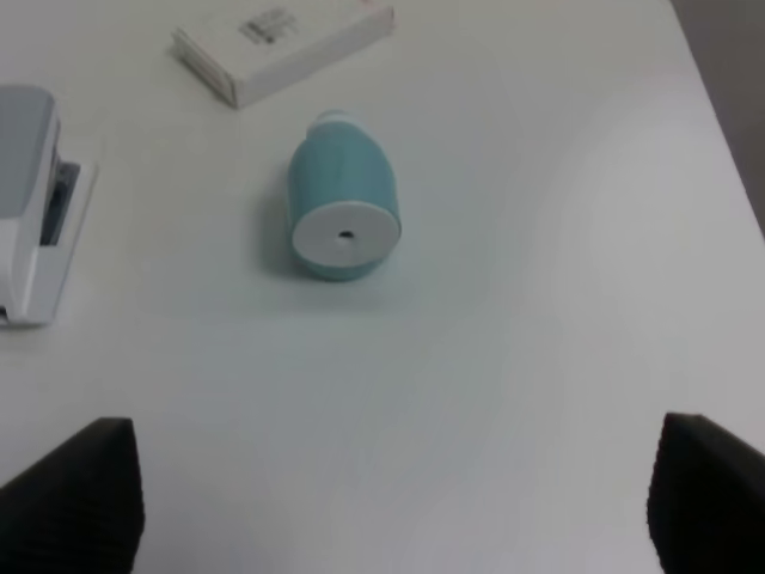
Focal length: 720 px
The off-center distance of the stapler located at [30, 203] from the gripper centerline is 0.186 meters to the left.
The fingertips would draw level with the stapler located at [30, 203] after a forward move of 0.271 meters.
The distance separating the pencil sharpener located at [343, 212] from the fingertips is 0.266 meters.
